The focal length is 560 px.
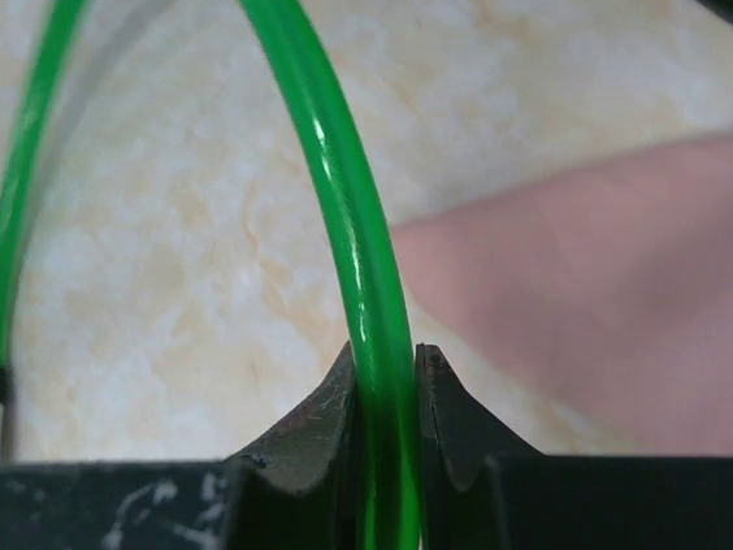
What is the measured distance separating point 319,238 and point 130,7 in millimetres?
167

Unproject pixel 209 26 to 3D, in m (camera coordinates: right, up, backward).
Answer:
(-0.078, 0.124, -0.288)

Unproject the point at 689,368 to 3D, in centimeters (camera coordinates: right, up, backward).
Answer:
(10.6, -3.1, -17.4)

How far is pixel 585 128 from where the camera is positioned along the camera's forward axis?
22.4 centimetres

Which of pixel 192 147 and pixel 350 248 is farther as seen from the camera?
pixel 192 147

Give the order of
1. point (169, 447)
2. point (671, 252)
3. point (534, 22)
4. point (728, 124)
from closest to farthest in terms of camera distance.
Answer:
point (671, 252) < point (728, 124) < point (534, 22) < point (169, 447)

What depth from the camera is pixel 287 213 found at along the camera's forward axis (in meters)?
0.263

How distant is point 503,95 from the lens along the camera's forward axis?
0.777ft

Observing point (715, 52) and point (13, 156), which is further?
point (13, 156)

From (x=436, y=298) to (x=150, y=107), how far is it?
179 millimetres

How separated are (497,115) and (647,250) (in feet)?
0.289

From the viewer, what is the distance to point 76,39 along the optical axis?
31.4cm

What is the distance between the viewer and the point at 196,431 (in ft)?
0.876

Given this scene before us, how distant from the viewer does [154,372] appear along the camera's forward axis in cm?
27.7

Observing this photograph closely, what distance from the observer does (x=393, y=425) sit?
0.112 metres

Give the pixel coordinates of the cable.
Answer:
(320, 155)

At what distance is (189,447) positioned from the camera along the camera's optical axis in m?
0.267

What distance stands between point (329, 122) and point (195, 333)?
0.186m
